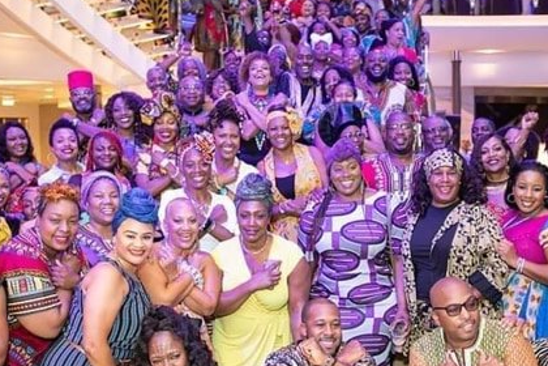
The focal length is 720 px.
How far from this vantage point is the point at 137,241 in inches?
120

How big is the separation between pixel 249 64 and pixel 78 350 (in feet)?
12.4

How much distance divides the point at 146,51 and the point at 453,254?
35.1 ft

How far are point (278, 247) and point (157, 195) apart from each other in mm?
1576

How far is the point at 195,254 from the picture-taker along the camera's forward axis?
141 inches

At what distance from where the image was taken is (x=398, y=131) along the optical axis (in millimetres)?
4935

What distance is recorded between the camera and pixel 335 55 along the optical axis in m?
7.30

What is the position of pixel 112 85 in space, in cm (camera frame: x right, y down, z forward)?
(-297, -179, 1345)

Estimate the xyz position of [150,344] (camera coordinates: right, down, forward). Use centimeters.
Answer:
(-48, 62, 278)

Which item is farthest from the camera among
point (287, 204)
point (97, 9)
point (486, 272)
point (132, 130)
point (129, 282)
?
point (97, 9)

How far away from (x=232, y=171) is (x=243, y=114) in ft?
3.55

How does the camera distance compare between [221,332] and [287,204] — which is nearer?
[221,332]

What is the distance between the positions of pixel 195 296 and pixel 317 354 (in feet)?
2.21

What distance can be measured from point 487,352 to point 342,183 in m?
1.26

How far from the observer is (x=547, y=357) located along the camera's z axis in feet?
10.6

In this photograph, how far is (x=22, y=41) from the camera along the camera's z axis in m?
13.1

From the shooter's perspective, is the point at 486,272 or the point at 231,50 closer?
the point at 486,272

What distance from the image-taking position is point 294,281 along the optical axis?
12.1 ft

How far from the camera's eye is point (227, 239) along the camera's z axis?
413cm

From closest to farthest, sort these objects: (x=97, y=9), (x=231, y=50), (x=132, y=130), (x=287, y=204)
1. (x=287, y=204)
2. (x=132, y=130)
3. (x=231, y=50)
4. (x=97, y=9)

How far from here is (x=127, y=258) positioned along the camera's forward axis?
10.1 ft

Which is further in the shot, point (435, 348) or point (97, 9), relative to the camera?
point (97, 9)

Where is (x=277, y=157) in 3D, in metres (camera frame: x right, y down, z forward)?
(0.02, -0.17, 4.87)
